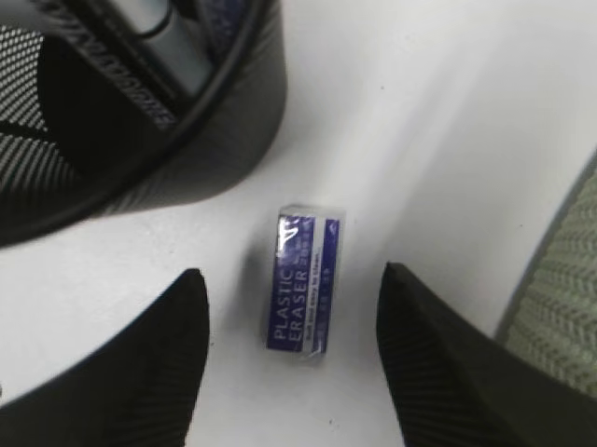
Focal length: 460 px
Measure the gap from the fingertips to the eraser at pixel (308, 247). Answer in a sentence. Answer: The straight-line distance between the gripper tips and the eraser at pixel (308, 247) is 1.7 cm.
